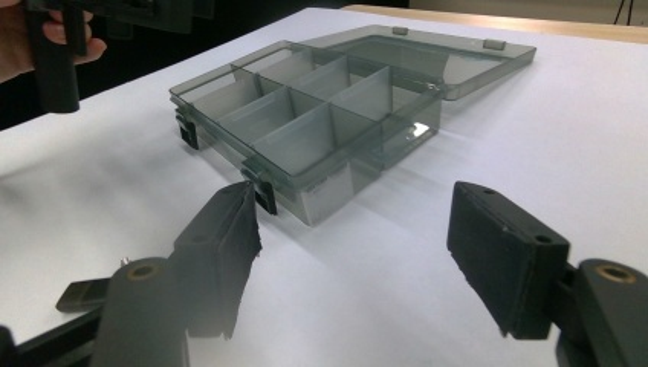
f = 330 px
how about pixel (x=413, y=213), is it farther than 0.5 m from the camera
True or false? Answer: False.
